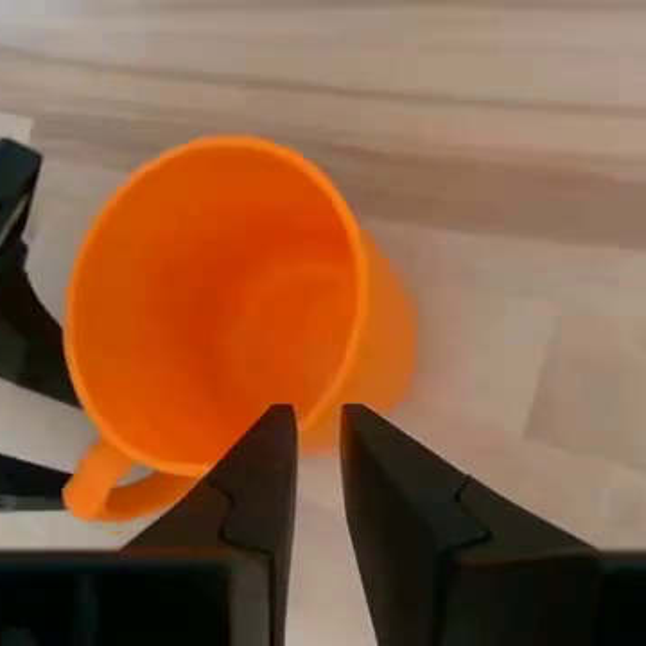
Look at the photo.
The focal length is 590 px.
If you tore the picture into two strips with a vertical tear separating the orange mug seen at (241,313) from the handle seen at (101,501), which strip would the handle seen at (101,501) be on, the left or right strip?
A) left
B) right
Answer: A) left
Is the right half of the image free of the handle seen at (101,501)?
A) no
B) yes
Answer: B) yes
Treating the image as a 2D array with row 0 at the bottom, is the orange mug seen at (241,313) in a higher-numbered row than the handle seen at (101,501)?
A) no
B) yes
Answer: B) yes
